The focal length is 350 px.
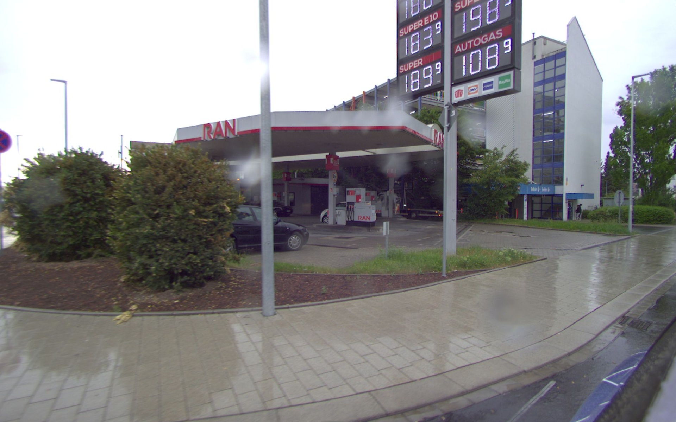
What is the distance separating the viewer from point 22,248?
770 cm

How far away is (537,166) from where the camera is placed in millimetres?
39591

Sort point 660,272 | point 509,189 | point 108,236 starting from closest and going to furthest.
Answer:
point 108,236
point 660,272
point 509,189

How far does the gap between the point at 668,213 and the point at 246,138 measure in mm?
36362

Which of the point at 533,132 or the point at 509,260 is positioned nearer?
the point at 509,260

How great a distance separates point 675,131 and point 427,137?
1727 inches

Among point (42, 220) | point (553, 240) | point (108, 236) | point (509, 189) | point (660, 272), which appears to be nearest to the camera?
point (108, 236)

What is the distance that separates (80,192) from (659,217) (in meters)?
41.6

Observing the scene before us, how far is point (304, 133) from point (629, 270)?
13045mm

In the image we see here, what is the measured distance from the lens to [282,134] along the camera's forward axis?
1726 cm

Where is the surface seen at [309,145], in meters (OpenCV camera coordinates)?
(-1.44, -3.53, 20.80)

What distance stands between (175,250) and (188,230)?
1.11 ft

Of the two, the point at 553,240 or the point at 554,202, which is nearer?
the point at 553,240

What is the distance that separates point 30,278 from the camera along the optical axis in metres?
6.20

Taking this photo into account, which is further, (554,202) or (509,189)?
(554,202)

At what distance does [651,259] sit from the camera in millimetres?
9893

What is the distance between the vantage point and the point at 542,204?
42119 millimetres

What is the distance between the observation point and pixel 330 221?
19.9 metres

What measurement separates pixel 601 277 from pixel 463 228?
12.7 metres

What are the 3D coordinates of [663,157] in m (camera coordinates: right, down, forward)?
(33.13, -4.77, 35.08)

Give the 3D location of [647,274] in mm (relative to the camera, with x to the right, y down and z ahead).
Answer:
(6829, 1423, 7602)

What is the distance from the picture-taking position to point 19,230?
7529mm

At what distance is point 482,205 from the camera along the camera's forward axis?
26418 millimetres
